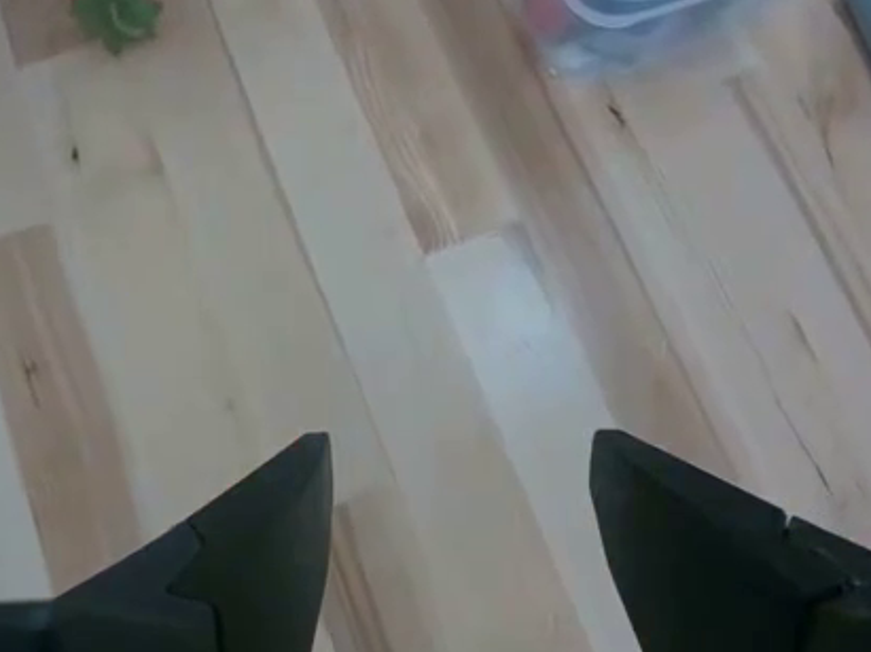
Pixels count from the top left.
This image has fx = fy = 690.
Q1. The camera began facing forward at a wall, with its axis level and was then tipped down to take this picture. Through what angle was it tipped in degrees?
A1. 76 degrees.

